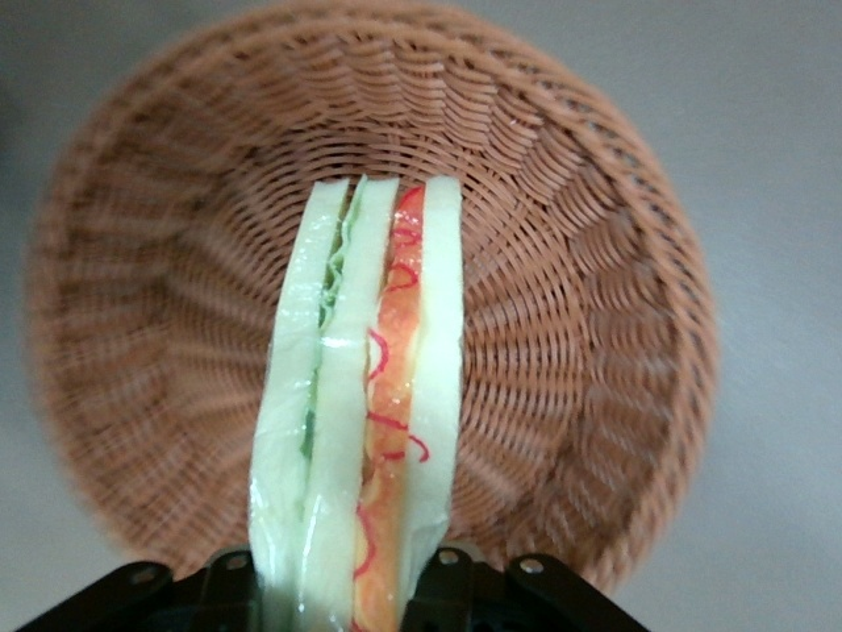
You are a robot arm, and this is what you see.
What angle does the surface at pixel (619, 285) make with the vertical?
roughly 25°

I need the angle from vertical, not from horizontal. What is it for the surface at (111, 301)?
roughly 33°

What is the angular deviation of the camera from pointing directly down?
roughly 13°

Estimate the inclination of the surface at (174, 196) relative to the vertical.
roughly 38°

